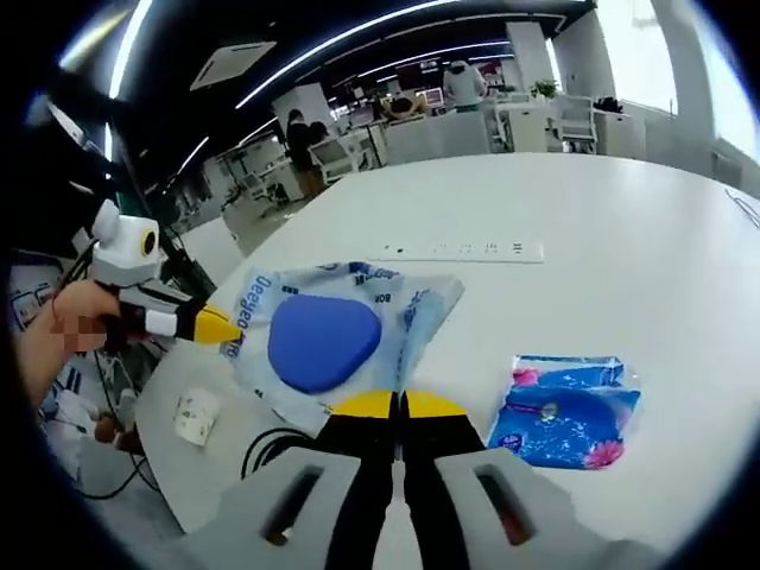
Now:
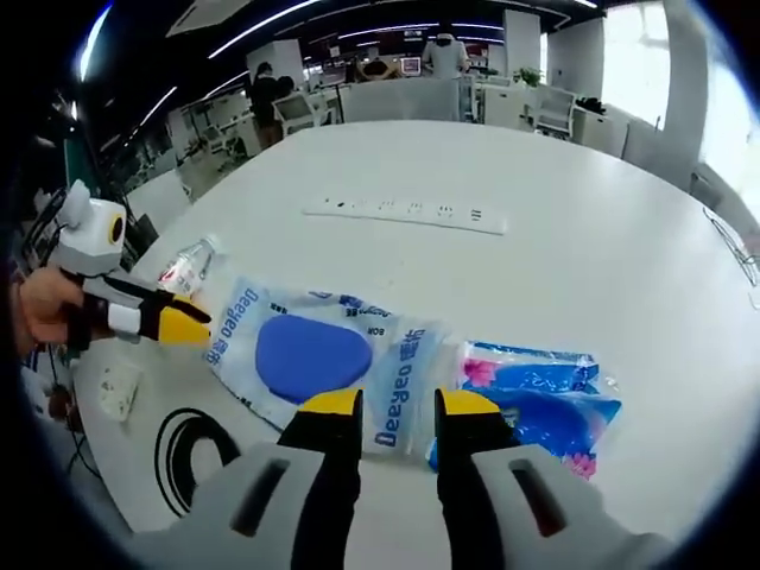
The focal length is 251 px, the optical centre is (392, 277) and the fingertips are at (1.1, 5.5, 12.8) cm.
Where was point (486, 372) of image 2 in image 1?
[530, 377]
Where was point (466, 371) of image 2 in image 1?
[514, 377]
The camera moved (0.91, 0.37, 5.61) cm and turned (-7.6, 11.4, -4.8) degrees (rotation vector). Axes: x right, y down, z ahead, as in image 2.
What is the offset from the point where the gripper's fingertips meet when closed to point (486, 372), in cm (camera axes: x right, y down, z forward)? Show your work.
In image 1: (530, 377)
Lens distortion: too large to triangulate
Depth ≈ 17.0 cm
Right of the camera ≈ 7.1 cm
Down from the camera ≈ 7.1 cm
Offset = (right, down, depth) - fingertips = (7.1, 7.1, 17.0) - (1.1, 5.5, 12.8) = (6.0, 1.6, 4.2) cm
If I closed now, would that point be between the fingertips? no
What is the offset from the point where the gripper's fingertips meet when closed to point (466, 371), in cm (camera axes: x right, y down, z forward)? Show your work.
In image 1: (514, 377)
Lens distortion: too large to triangulate
Depth ≈ 17.1 cm
Right of the camera ≈ 5.5 cm
Down from the camera ≈ 6.9 cm
Offset = (right, down, depth) - fingertips = (5.5, 6.9, 17.1) - (1.1, 5.5, 12.8) = (4.4, 1.4, 4.3) cm
If I closed now, would that point be between the fingertips? no
